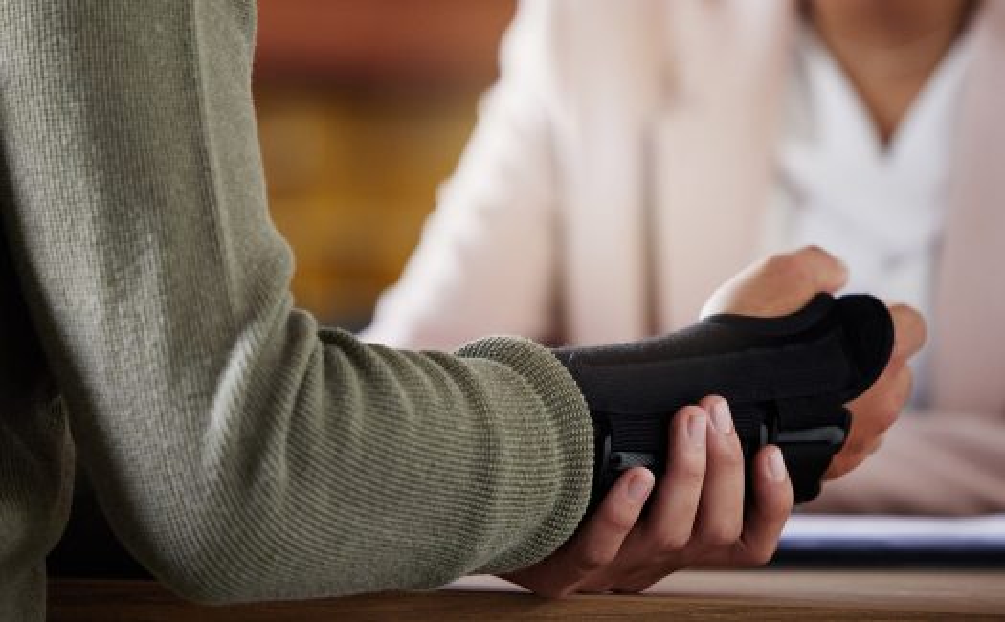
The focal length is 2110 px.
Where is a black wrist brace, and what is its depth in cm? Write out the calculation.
Location: (747, 376)
Edge pixels: (590, 410), (889, 356)
Apparent size = √((889 - 590)² + (410 - 356)²) = 304 px
Physical size ≈ 14.5 cm
Depth = focal length × physical size / apparent size = 2110 × 14.5 / 304 = 100.6 cm
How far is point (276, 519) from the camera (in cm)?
83.4
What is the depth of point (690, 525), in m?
0.980
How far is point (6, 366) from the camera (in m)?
0.892
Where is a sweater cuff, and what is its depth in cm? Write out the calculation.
Location: (561, 437)
Edge pixels: (535, 343), (558, 546)
Apparent size = √((558 - 535)² + (546 - 343)²) = 204 px
Physical size ≈ 9.0 cm
Depth = focal length × physical size / apparent size = 2110 × 9.0 / 204 = 93.1 cm
